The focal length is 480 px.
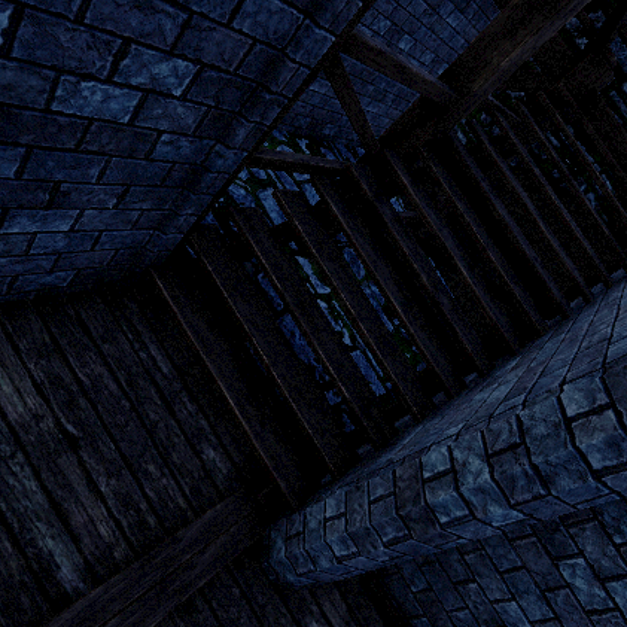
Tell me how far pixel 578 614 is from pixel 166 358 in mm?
3182

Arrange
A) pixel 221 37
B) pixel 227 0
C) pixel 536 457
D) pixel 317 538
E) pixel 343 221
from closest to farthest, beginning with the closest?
pixel 536 457
pixel 227 0
pixel 221 37
pixel 317 538
pixel 343 221

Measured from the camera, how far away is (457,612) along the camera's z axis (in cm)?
315

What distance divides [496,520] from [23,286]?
2880 millimetres

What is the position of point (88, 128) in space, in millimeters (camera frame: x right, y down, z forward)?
(-948, -757, 2165)

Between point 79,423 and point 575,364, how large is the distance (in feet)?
8.96

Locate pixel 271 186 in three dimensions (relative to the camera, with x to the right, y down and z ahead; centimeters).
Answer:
(-48, -143, 586)

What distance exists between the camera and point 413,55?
7.16 metres

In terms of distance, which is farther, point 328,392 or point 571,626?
point 328,392

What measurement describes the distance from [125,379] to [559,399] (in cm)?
254

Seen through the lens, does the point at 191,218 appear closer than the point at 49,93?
No

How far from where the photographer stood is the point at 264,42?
91.3 inches

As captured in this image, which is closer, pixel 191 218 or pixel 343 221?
pixel 191 218

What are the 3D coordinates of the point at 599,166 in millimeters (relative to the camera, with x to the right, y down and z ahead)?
(4917, -2449, 8466)

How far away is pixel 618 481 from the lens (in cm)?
179

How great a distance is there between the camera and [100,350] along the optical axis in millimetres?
3129

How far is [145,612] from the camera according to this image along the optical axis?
2.34 metres

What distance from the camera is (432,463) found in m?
2.31

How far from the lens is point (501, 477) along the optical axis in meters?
1.99

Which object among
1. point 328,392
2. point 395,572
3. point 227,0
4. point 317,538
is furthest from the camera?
point 328,392

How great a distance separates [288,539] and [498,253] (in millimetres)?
3209

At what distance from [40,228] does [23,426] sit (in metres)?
1.05

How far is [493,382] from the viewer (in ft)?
11.0
